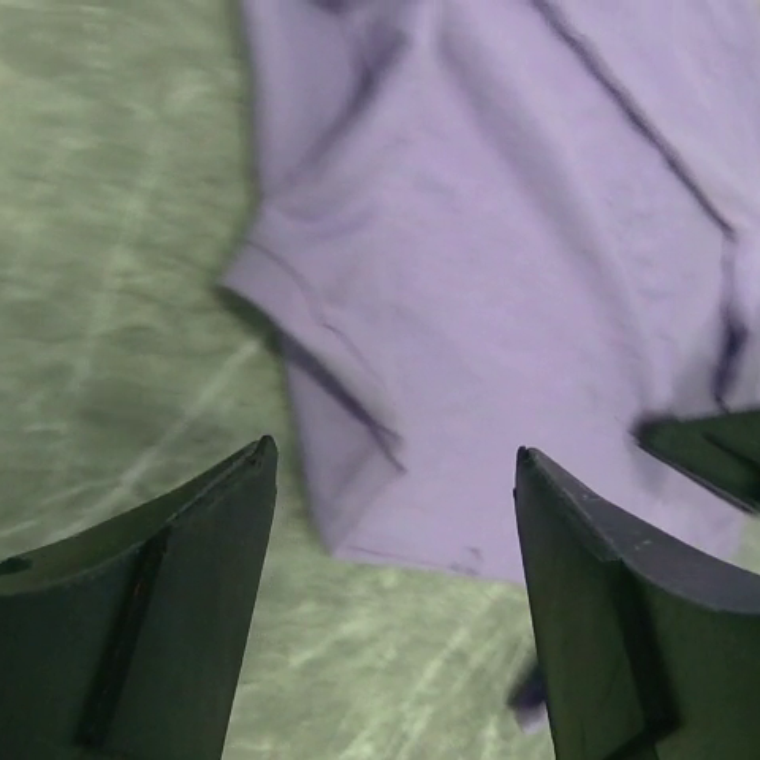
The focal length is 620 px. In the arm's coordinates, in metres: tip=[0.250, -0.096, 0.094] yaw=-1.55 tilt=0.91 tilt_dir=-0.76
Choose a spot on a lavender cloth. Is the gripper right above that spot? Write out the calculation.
Lavender cloth: at (532, 201)
Where the gripper would land: (236, 382)
Gap right in the image: about 0.144 m
Gap up in the image: about 0.059 m
Image right, in the arm's axes = (cos(yaw), sin(yaw)) = (cos(-1.55), sin(-1.55)) = (0.021, -1.000)
Image up, in the arm's axes = (-sin(yaw), cos(yaw)) = (1.000, 0.021)
Move = gap right * image right + gap up * image up = 0.144 * (0.021, -1.000) + 0.059 * (1.000, 0.021) = (0.062, -0.143) m
New position = tip + move = (0.250, -0.096) + (0.062, -0.143) = (0.312, -0.239) m
Length of the move = sqrt(0.062^2 + (-0.143)^2) = 0.156 m
Lined up (within 0.02 m)? 0.156 >= 0.02, so no
